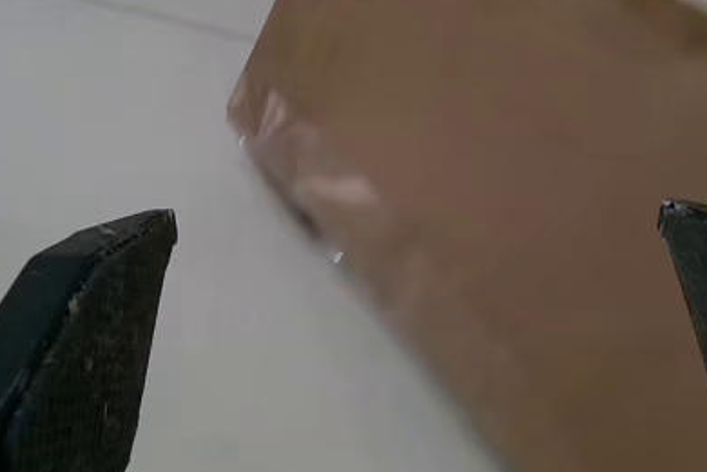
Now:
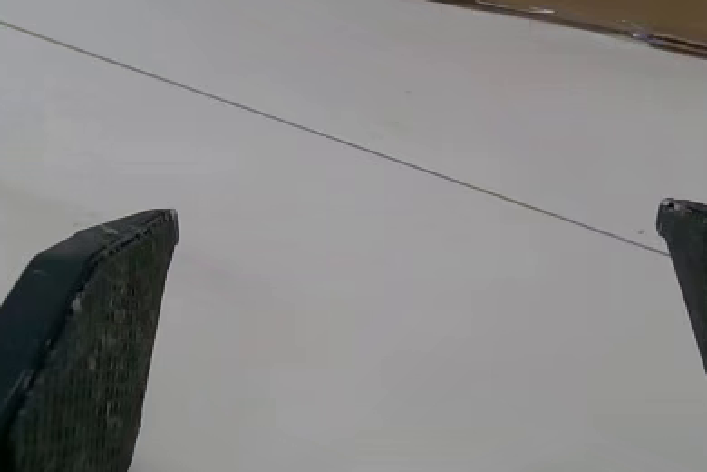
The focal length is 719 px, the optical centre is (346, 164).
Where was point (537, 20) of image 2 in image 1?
out of view
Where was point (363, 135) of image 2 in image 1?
[211, 20]
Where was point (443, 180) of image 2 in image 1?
hidden
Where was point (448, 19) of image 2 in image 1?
out of view
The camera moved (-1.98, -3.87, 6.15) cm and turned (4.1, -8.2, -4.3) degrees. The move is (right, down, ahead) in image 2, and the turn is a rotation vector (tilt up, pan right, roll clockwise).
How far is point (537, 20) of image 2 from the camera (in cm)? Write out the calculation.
Same point in image 1: out of view, so can't triangulate
Depth by eye ≈ 43.2 cm
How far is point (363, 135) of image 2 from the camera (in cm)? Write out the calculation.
Same point in image 1: (211, 20)
Lens distortion: small
Corrected for the turn = (211, 20) rotated by (-4.1, 8.2, 4.3) degrees = (325, 69)
Shift in y = 69 - 135 = -66 px
Pixels from centre = 69 - 164 = -95 px
Depth = (focal length * move down - pixels from centre * move ahead) / shift = (719 * (-3.87) - (-95) * 6.15) / (-66) = (-2782.53 - (-584.25)) / (-66) = -2198.28 / (-66) = 33.3 cm
